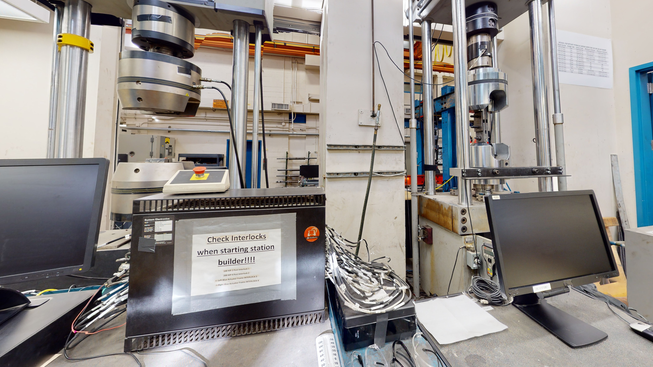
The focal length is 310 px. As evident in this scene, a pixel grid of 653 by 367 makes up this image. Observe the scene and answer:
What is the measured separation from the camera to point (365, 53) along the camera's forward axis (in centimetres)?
157

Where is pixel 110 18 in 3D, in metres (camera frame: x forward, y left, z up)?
(1.22, 0.82, 0.66)

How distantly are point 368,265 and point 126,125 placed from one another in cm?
239

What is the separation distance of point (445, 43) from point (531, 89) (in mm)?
964

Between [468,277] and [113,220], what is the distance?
5.43ft

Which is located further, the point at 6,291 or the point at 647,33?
the point at 647,33

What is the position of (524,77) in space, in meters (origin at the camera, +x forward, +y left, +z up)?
(2.09, -1.54, 0.83)

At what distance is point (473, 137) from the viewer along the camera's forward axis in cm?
185

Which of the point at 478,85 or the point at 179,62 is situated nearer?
the point at 179,62

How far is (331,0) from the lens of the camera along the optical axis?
154 centimetres

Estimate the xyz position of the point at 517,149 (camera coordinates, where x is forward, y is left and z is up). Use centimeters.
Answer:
(216, -148, 28)

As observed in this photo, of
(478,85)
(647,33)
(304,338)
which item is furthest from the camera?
(647,33)

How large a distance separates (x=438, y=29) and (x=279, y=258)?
226cm

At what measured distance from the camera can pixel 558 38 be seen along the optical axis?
1.99 m

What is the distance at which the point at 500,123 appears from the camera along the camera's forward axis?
2.11 meters

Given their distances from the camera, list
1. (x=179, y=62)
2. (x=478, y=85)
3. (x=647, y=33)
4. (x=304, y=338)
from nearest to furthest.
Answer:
(x=304, y=338) < (x=179, y=62) < (x=478, y=85) < (x=647, y=33)

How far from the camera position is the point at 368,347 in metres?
0.75

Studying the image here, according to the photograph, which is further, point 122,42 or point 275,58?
point 275,58

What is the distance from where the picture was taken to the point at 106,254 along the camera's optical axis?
115cm

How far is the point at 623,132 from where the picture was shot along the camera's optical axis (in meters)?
2.04

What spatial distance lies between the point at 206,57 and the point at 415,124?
76.3 inches

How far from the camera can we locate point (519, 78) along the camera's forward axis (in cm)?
212

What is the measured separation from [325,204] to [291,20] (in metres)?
1.15
